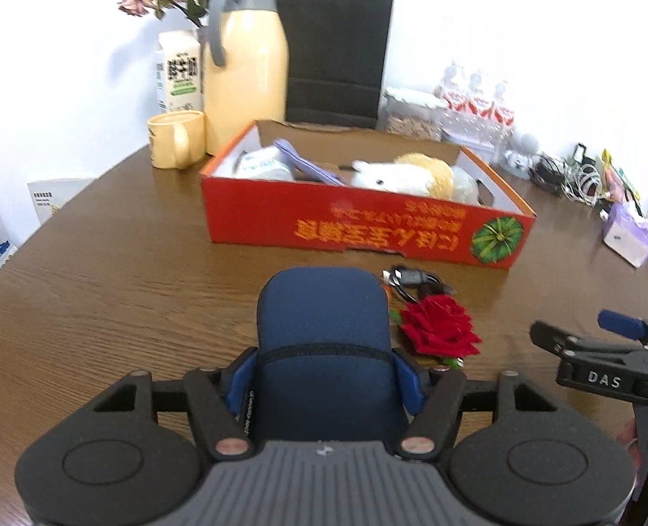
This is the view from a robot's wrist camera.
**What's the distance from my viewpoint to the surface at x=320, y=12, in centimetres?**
45.5 cm

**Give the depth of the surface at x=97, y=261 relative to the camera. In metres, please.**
0.266 m

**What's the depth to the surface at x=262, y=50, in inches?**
15.7 in

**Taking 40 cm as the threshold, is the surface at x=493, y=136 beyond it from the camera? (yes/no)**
yes

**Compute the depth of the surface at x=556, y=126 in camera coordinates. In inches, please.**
23.7 in

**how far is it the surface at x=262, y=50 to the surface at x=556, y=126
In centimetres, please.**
72.2 cm

